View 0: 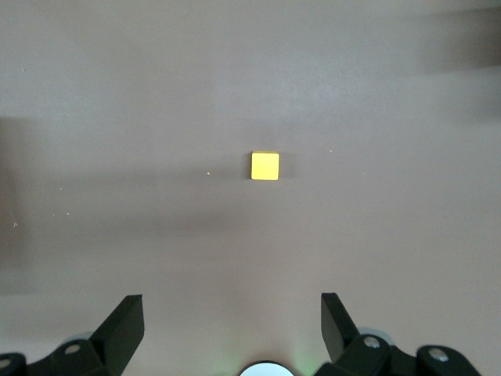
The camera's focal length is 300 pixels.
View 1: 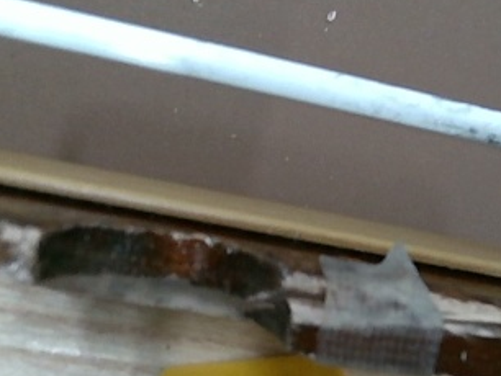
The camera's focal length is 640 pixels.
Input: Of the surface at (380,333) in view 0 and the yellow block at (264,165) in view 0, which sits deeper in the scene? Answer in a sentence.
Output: Given the surface at (380,333) in view 0 and the yellow block at (264,165) in view 0, the farther one from the lens is the surface at (380,333) in view 0.
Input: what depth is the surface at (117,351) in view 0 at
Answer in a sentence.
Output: Along the camera's viewing axis, the surface at (117,351) in view 0 is 12.1 cm out.
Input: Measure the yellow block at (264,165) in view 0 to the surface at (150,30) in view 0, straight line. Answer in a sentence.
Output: The real-world distance between the yellow block at (264,165) in view 0 and the surface at (150,30) in view 0 is approximately 33.1 cm.
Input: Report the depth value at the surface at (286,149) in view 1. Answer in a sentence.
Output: The surface at (286,149) in view 1 has a depth from the camera of 28.0 cm.
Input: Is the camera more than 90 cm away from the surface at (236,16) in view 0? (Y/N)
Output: N
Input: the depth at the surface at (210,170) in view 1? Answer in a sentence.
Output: The range from the camera to the surface at (210,170) in view 1 is 28.1 cm.
